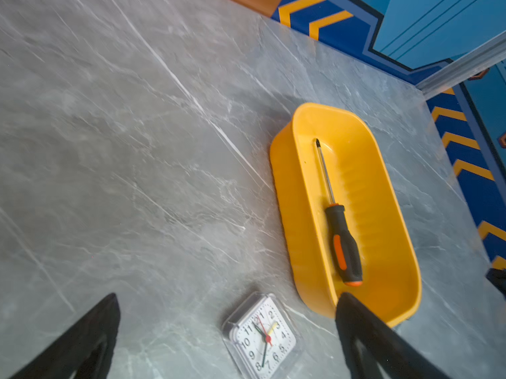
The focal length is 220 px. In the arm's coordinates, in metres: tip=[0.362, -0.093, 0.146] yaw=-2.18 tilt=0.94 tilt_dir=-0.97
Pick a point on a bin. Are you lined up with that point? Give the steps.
Bin: pixel (281, 196)
Spot straight below the gripper: (164, 291)
Error right in the picture ≈ 0.132 m
Error up in the picture ≈ 0.099 m
Picture right, in the arm's axes = (cos(yaw), sin(yaw)) = (cos(-2.18), sin(-2.18)) = (-0.572, -0.820)
Picture up, in the arm's axes = (-sin(yaw), cos(yaw)) = (0.820, -0.572)
Move = error right × picture right + error up × picture up = 0.132 × (-0.572, -0.820) + 0.099 × (0.820, -0.572) = (0.006, -0.165) m
New position = tip + move = (0.362, -0.093) + (0.006, -0.165) = (0.368, -0.258) m
Distance to move = √(0.006² + (-0.165)²) = 0.165 m
Lined up (within 0.02 m)? 0.165 ≥ 0.02, so no
